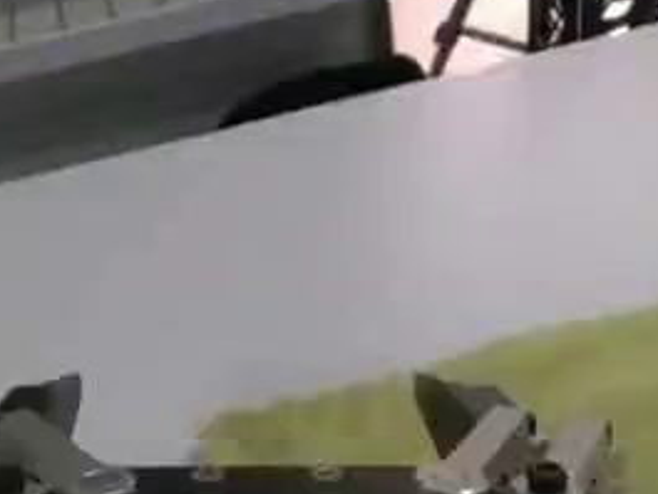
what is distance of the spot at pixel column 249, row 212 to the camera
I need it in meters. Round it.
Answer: Looks like 0.37 m.
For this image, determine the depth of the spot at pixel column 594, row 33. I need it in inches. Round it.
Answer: Around 47 in.
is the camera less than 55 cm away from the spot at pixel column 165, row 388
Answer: Yes.
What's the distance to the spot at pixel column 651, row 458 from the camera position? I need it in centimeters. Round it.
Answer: Its depth is about 24 cm.
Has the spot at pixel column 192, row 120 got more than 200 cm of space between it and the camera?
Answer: No.
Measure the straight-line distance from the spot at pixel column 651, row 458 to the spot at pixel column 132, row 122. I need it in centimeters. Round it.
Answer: Looks like 111 cm.
